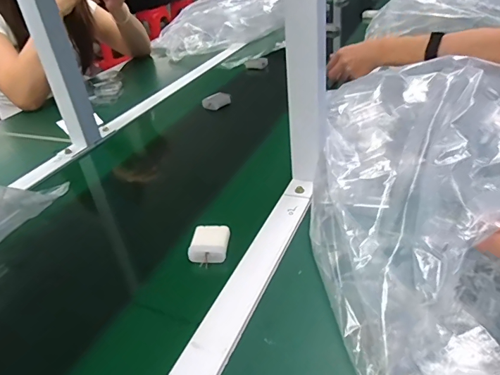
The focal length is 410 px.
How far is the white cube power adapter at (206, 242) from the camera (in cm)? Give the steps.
Endpoints: (188, 247), (227, 247)
Physical span ≈ 4.7 cm
Apparent span = 227 - 188 = 39 px
Depth = focal length × physical span / apparent span = 410 × 4.7 / 39 = 49.4 cm
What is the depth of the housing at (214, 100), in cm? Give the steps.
Endpoints: (203, 107), (230, 95)
Physical span ≈ 6.3 cm
Apparent span = √((230 - 203)² + (107 - 95)²) = 30 px
Depth = focal length × physical span / apparent span = 410 × 6.3 / 30 = 86.1 cm
